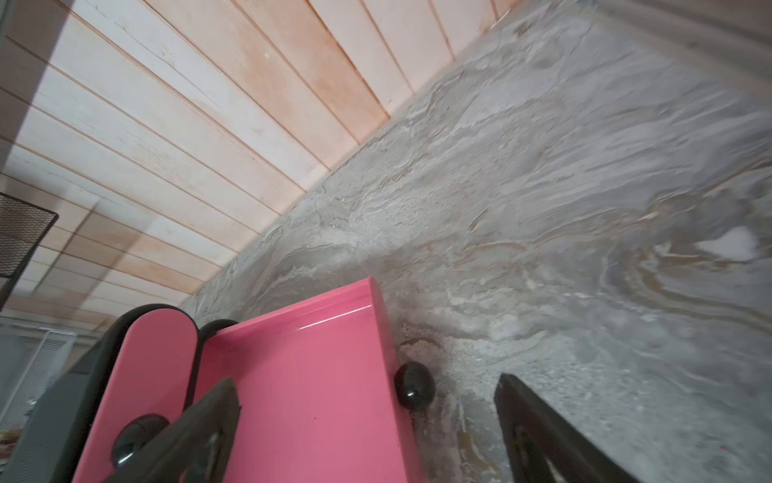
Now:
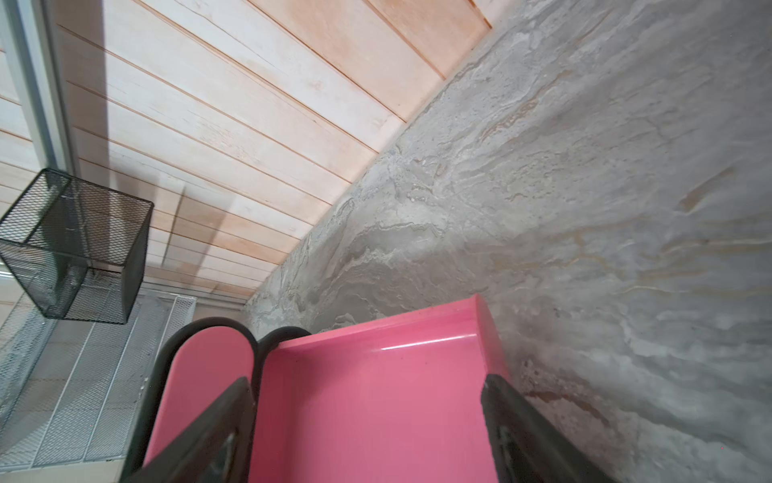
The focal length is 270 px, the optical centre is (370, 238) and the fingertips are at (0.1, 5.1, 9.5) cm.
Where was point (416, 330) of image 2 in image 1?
[330, 306]
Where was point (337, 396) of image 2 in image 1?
[267, 372]
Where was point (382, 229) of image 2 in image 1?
[308, 250]
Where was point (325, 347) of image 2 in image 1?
[258, 332]
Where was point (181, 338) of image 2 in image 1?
[129, 319]
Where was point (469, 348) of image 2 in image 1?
[367, 316]
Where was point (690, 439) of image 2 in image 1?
[471, 341]
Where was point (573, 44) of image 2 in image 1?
[429, 139]
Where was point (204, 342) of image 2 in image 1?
[151, 323]
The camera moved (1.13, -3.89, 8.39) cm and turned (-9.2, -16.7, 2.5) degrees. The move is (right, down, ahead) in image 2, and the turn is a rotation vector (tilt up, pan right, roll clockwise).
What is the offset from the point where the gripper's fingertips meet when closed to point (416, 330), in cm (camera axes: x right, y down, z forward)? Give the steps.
In image 1: (330, 306)
Lens distortion: small
Corrected for the turn = (330, 306) rotated by (9.2, 16.7, -2.5) degrees = (411, 261)
Shift in y = 261 − 330 = -69 px
Pixels from centre = 261 − 238 = 23 px
Depth = (focal length × move down − pixels from centre × move ahead) / shift = (270 × (-3.89) − 23 × 8.39) / (-69) = (-1050.3 − 192.97) / (-69) = -1243.27 / (-69) = 18.0 cm
Right of the camera ≈ 3.1 cm
Down from the camera ≈ 5.7 cm
Offset = (right, down, depth) − fingertips = (3.1, 5.7, 18.0) − (0.1, 5.1, 9.5) = (3.0, 0.6, 8.5) cm
Would closing now pinch that exact spot? no
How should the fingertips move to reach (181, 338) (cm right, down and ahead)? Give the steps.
In image 1: (129, 319)
Lens distortion: small
Corrected for the turn = (129, 319) rotated by (9.2, 16.7, -2.5) degrees = (251, 270)
Shift in x = 251 − 181 = 70 px
Pixels from centre = 251 − 370 = -119 px
Depth = (focal length × move right − pixels from centre × move ahead) / shift = (270 × 1.13 − (-119) × 8.39) / 70 = (305.1 − (-998.41)) / 70 = 1303.51 / 70 = 18.6 cm
Right of the camera ≈ -13.0 cm
Down from the camera ≈ 6.4 cm
Offset = (right, down, depth) − fingertips = (-13.0, 6.4, 18.6) − (0.1, 5.1, 9.5) = (-13.1, 1.3, 9.1) cm
Would closing now pinch that exact spot? no
